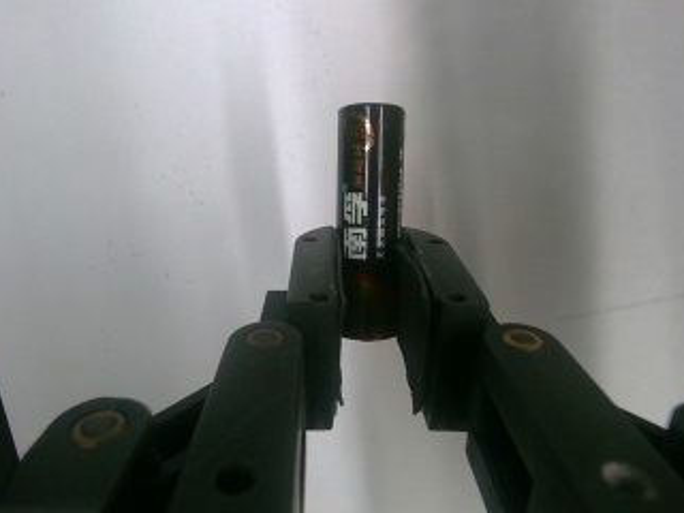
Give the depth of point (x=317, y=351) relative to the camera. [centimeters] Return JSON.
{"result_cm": 7.5}
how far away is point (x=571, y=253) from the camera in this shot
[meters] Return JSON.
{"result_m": 0.176}
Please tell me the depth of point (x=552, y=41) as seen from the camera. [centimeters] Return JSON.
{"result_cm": 16.3}
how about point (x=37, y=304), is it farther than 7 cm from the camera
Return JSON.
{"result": true}
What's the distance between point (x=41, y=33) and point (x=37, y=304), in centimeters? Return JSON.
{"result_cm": 9.2}
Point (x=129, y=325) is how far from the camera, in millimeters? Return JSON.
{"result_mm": 167}
